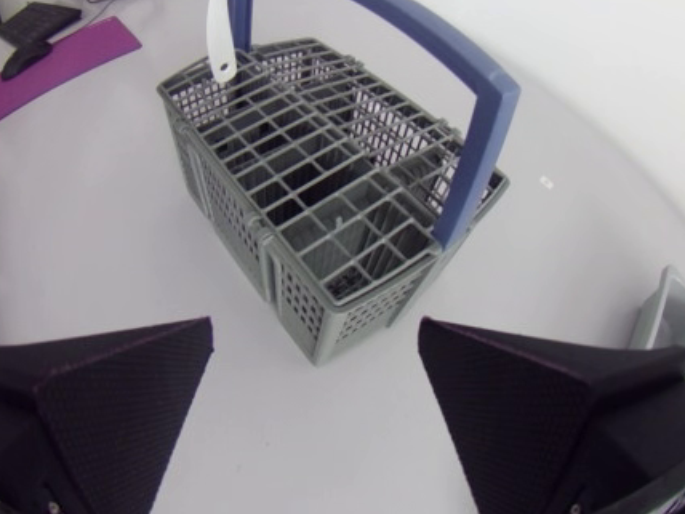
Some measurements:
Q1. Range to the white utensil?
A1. 0.195 m

